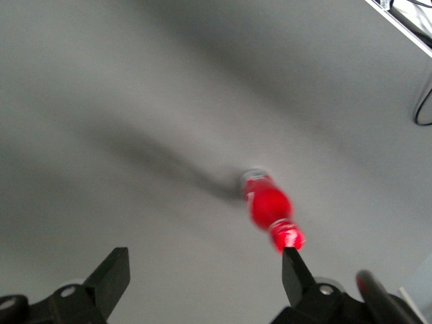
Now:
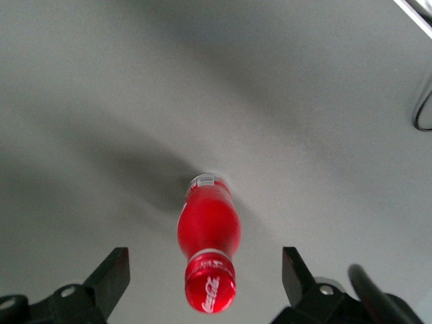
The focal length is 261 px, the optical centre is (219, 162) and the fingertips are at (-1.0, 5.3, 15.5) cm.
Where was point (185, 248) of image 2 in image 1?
[262, 223]
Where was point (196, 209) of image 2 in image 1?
[261, 196]
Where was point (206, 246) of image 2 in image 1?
[275, 218]
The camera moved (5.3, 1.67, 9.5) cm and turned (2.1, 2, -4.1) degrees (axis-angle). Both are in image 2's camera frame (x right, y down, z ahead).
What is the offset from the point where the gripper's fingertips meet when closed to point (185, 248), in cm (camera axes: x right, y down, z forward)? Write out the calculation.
Same point in image 1: (262, 223)
Lens distortion: small
Corrected for the turn = (262, 223) rotated by (-2.1, -2, 4.1) degrees = (248, 235)
Parallax in x = 248 - 185 = 63 px
Pixels from centre = 248 - 219 = 29 px
Depth = (focal length · move right - pixels from centre · move ahead) / parallax = (261 · 5.3 - 29 · 9.5) / 63 = (1383.3 - 275.5) / 63 = 1107.8 / 63 = 17.6 cm
Right of the camera = (x - centre x) · depth / focal length = (185 - 219) · 17.6 / 261 = -2.3 cm
Down from the camera = (y - centre y) · depth / focal length = (248 - 162) · 17.6 / 261 = 5.8 cm
Offset = (right, down, depth) - fingertips = (-2.3, 5.8, 17.6) - (-1.0, 5.3, 15.5) = (-1.3, 0.5, 2.1) cm
Between the fingers? no
